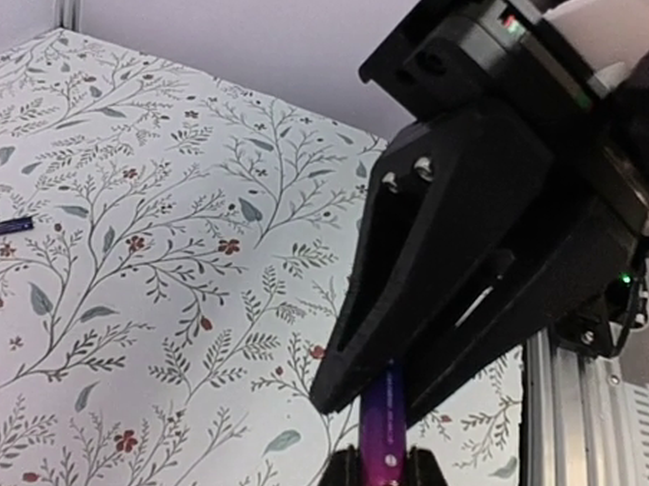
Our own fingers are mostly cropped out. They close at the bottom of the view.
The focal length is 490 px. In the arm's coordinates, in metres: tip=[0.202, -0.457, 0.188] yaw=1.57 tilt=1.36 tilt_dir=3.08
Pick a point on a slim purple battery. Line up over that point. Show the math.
Slim purple battery: at (381, 402)
Spot straight below the gripper: (381, 467)
Offset right in the picture ≈ -0.001 m
Offset up in the picture ≈ 0.014 m
Picture right, in the arm's axes = (cos(yaw), sin(yaw)) = (cos(1.57), sin(1.57)) = (0.001, 1.000)
Picture up, in the arm's axes = (-sin(yaw), cos(yaw)) = (-1.000, 0.001)
Move = offset right × picture right + offset up × picture up = -0.001 × (0.001, 1.000) + 0.014 × (-1.000, 0.001) = (-0.014, -0.001) m
Goal = tip + move = (0.202, -0.457) + (-0.014, -0.001) = (0.188, -0.458) m
Length of the move = √((-0.014)² + (-0.001)²) = 0.014 m
Lined up before the move (within 0.02 m)? 0.014 < 0.02, so yes
